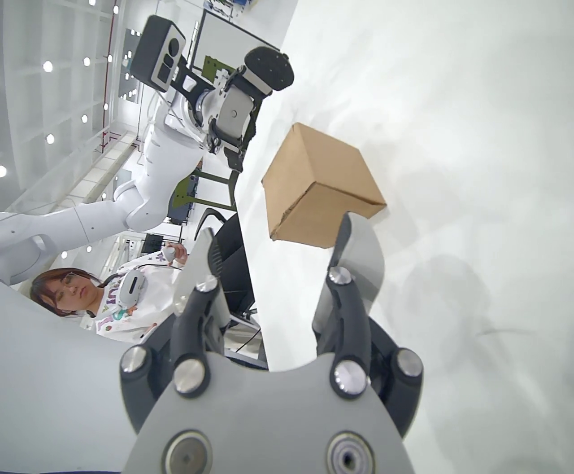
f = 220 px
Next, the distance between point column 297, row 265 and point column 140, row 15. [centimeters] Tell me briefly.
As the crow flies, point column 297, row 265 to point column 140, row 15 is 691.2 centimeters.

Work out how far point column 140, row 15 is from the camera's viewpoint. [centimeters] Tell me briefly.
In camera coordinates, point column 140, row 15 has a depth of 426.0 centimeters.

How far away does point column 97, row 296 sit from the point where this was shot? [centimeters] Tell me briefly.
The distance between the lens and point column 97, row 296 is 80.0 centimeters.

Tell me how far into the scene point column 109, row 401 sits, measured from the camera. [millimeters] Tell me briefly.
Point column 109, row 401 has a depth from the camera of 304 millimeters.

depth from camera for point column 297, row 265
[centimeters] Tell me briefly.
Along the camera's viewing axis, point column 297, row 265 is 31.2 centimeters out.

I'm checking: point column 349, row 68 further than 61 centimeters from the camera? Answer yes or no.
No

